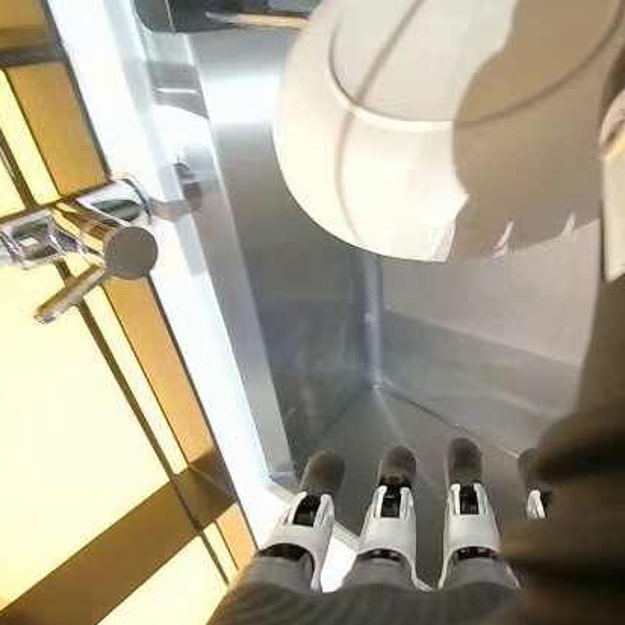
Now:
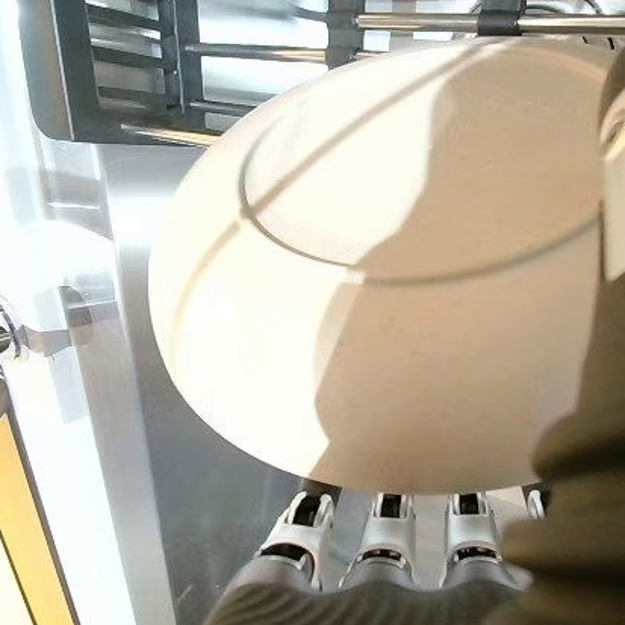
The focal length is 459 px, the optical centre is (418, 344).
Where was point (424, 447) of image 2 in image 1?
[459, 224]
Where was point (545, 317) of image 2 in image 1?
[531, 142]
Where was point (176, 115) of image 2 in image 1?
out of view
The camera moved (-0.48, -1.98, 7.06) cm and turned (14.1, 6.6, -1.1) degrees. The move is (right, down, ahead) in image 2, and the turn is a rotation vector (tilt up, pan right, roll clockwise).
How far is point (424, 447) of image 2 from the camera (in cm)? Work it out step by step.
Match in image 1: (459, 224)
Lens distortion: small
Without the rotation = (459, 224) rotated by (-14.1, -6.6, 1.1) degrees = (406, 340)
Disparity in y = 340 - 447 = -107 px
Pixels from centre = 340 - 344 = -4 px
Depth = (focal length * move down - pixels from centre * move ahead) / disparity = (459 * (-1.98) - (-4) * 7.06) / (-107) = (-908.82 - (-28.24)) / (-107) = -880.58 / (-107) = 8.2 cm
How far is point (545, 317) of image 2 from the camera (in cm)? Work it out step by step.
Match in image 1: (531, 142)
Lens distortion: small
Without the rotation = (531, 142) rotated by (-14.1, -6.6, 1.1) degrees = (473, 270)
Disparity in x = 473 - 545 = -72 px
Pixels from centre = 473 - 418 = 55 px
Depth = (focal length * move right - pixels from centre * move ahead) / disparity = (459 * (-0.48) - 55 * 7.06) / (-72) = (-220.32 - 388.3) / (-72) = -608.62 / (-72) = 8.5 cm
